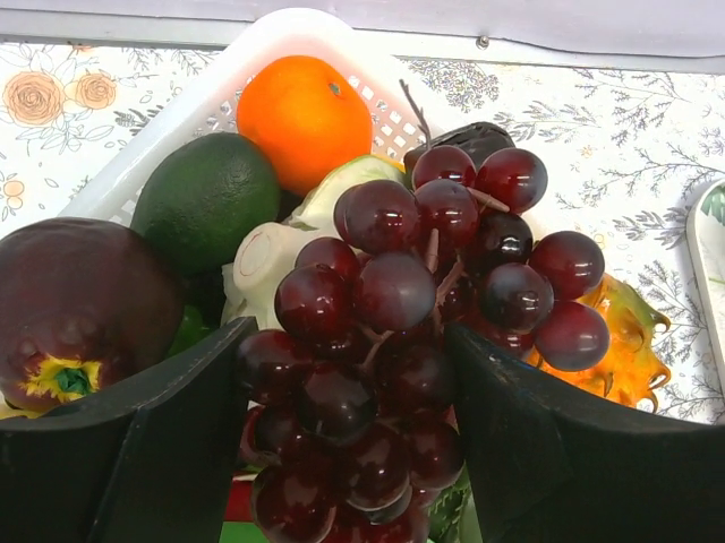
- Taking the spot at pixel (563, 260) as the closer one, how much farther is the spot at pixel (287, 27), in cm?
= 10.3
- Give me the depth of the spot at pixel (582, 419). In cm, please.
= 6.7
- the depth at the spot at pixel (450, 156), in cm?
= 14.2
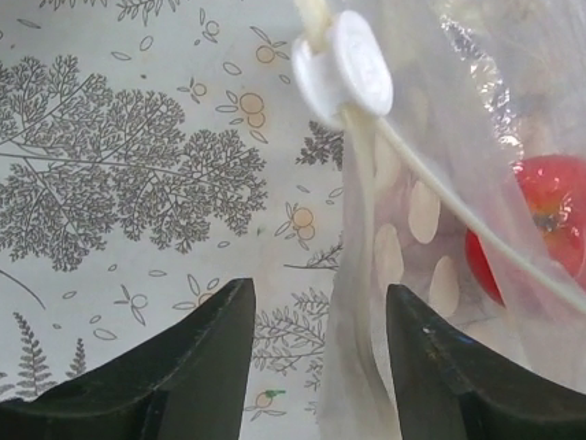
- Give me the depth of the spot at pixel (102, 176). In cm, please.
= 24.0
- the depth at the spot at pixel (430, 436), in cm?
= 9.1
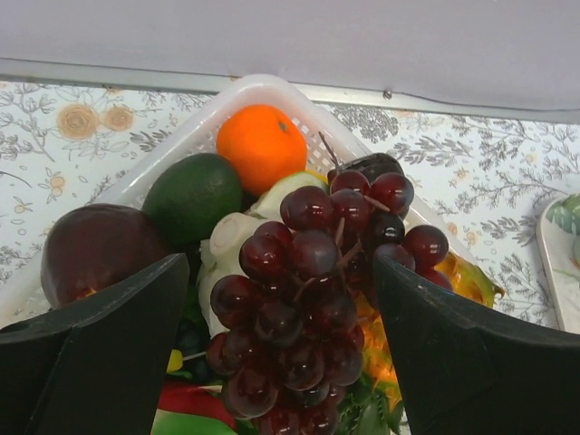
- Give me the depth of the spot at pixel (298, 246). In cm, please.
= 15.6
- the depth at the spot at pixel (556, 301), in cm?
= 38.8
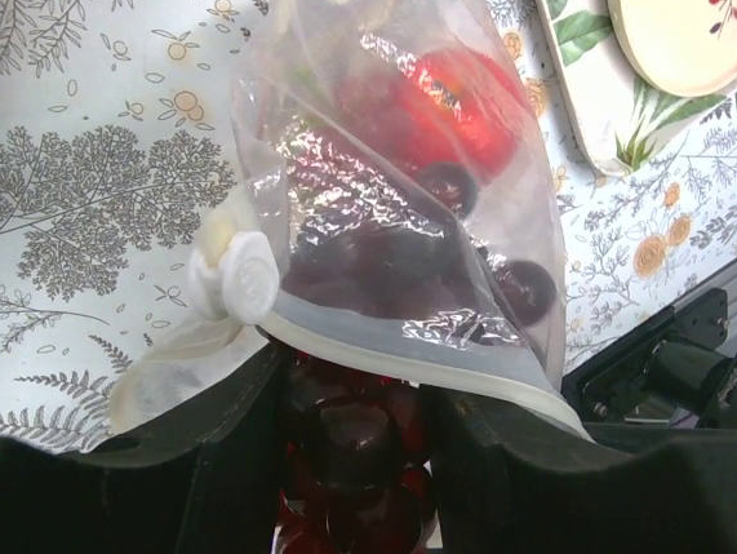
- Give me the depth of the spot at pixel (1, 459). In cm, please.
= 3.4
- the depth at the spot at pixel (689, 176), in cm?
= 45.5
